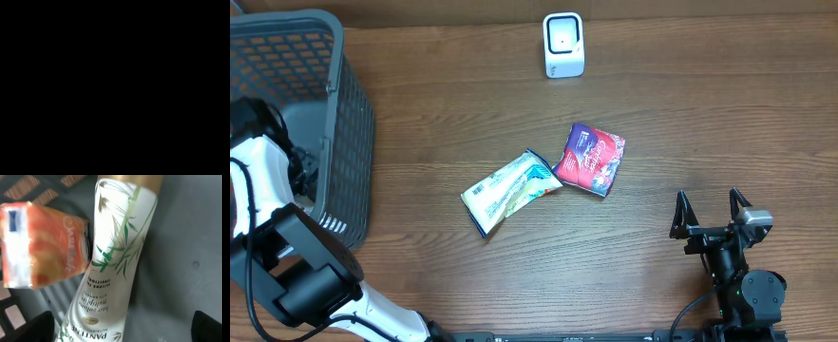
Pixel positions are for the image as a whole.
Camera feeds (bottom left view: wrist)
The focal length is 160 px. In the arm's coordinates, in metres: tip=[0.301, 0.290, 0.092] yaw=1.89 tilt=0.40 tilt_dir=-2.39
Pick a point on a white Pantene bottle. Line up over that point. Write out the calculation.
White Pantene bottle: pixel (117, 258)
Spot straight below the gripper: (128, 297)
Offset right in the image ≈ -0.006 m
Offset up in the image ≈ 0.036 m
Image right, in the arm's axes = (cos(yaw), sin(yaw)) = (cos(1.89), sin(1.89)) = (-0.314, 0.949)
Image up, in the arm's axes = (-sin(yaw), cos(yaw)) = (-0.949, -0.314)
Move = offset right × image right + offset up × image up = -0.006 × (-0.314, 0.949) + 0.036 × (-0.949, -0.314) = (-0.032, -0.017) m
Goal = tip + move = (0.301, 0.290) + (-0.032, -0.017) = (0.269, 0.273) m
Distance to move = √((-0.032)² + (-0.017)²) = 0.036 m
Lined up to begin with (within 0.02 m)? 0.036 ≥ 0.02, so no
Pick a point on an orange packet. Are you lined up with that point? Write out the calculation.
Orange packet: pixel (41, 246)
Spot straight below the gripper: (128, 297)
Offset right in the image ≈ -0.049 m
Offset up in the image ≈ 0.044 m
Image right, in the arm's axes = (cos(yaw), sin(yaw)) = (cos(1.89), sin(1.89)) = (-0.314, 0.949)
Image up, in the arm's axes = (-sin(yaw), cos(yaw)) = (-0.949, -0.314)
Move = offset right × image right + offset up × image up = -0.049 × (-0.314, 0.949) + 0.044 × (-0.949, -0.314) = (-0.026, -0.060) m
Goal = tip + move = (0.301, 0.290) + (-0.026, -0.060) = (0.275, 0.230) m
Distance to move = √((-0.026)² + (-0.060)²) = 0.065 m
Lined up (within 0.02 m)? 0.065 ≥ 0.02, so no
